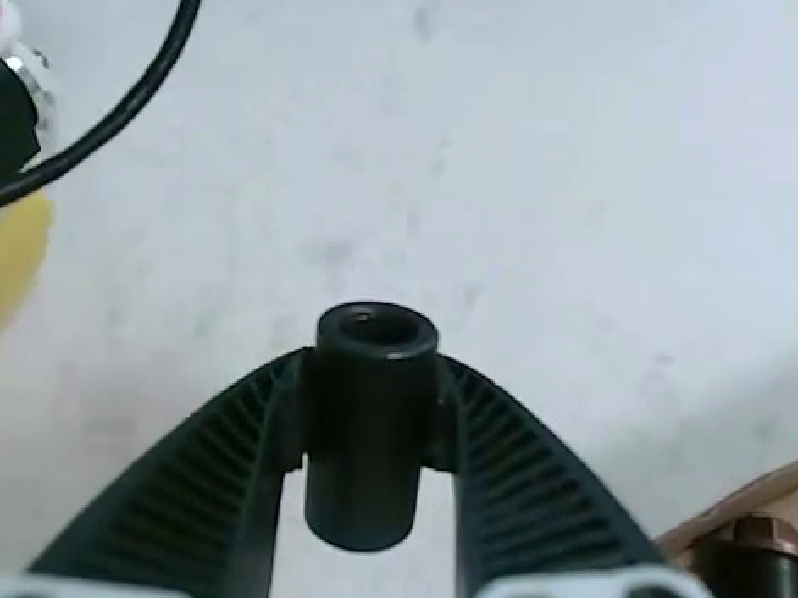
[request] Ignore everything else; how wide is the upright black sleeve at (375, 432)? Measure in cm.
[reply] 2.1
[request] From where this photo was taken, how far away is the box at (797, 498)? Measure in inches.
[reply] 8.6
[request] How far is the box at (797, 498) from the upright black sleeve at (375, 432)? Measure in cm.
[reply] 16.0
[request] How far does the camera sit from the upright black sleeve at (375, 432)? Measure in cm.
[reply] 12.0
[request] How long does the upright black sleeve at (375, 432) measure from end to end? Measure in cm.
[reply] 4.2
